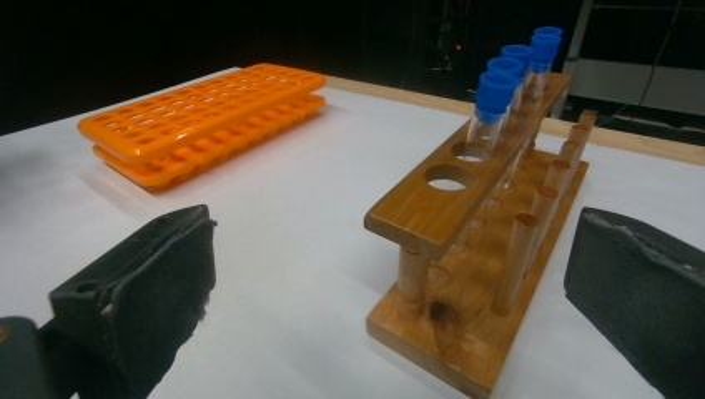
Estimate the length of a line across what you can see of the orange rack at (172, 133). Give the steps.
Actual size ≈ 23.3 cm
Edge pixels: (103, 160), (316, 89)
Size in the image = √((316 - 103)² + (160 - 89)²) = 225 px
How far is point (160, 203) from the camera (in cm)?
31.7
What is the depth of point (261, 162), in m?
0.370
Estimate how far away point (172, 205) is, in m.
0.313
